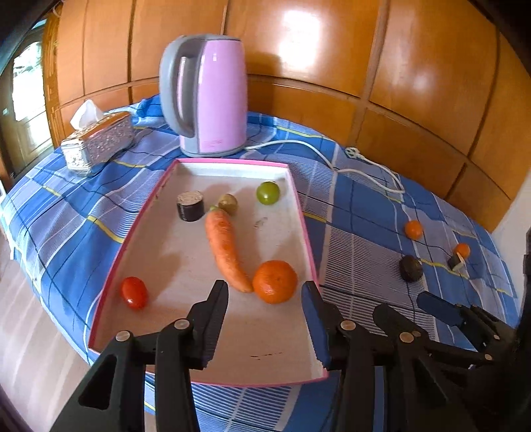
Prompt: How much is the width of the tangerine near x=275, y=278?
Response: Roughly 1.5 in.

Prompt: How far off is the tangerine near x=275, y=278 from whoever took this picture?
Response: Roughly 6.4 in.

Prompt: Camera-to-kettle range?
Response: Roughly 9.7 in.

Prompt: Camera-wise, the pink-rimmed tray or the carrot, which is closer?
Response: The pink-rimmed tray.

